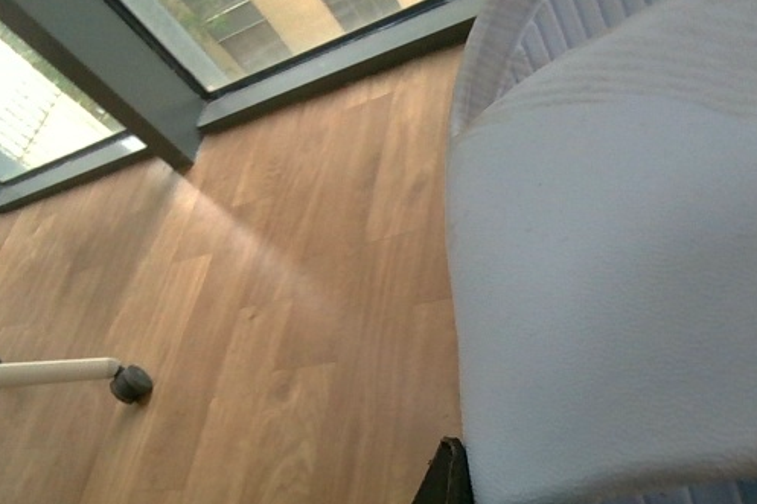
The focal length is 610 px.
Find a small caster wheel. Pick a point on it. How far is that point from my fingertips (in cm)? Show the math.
Where the fingertips would meet: at (472, 456), depth ≈ 10.2 cm
Small caster wheel: at (131, 384), depth ≈ 95.6 cm
Ahead = object depth − fingertip depth = 95.6 − 10.2 = 85.4 cm
Right of the fingertips ≈ -46.3 cm
Down from the fingertips ≈ 6.7 cm
Straight-line distance = √(ahead² + right² + down²) = √(85.4² + (-46.3)² + 6.7²) = 97.4 cm
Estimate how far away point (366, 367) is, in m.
0.763
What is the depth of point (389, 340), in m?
0.768
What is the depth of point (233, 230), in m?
1.083
